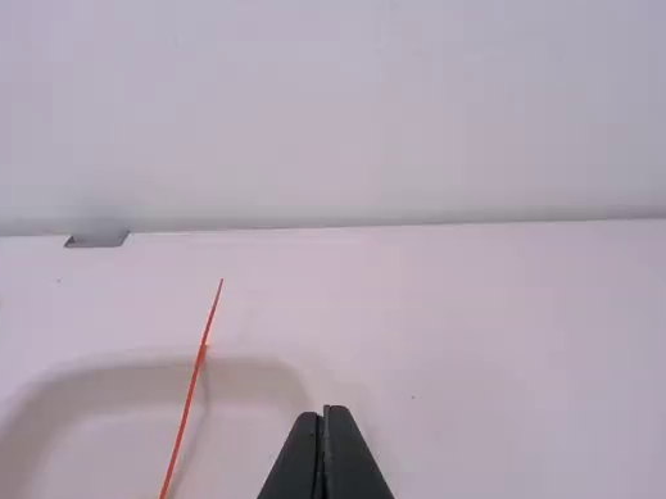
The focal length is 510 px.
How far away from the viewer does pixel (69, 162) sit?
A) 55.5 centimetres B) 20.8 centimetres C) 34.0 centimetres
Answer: A
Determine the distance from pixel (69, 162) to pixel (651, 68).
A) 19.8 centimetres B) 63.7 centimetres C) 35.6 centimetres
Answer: B
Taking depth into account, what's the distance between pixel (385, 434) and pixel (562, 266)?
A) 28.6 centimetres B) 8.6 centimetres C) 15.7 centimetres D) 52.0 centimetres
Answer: A
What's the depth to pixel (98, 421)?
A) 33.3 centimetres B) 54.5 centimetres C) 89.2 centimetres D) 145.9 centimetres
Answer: A
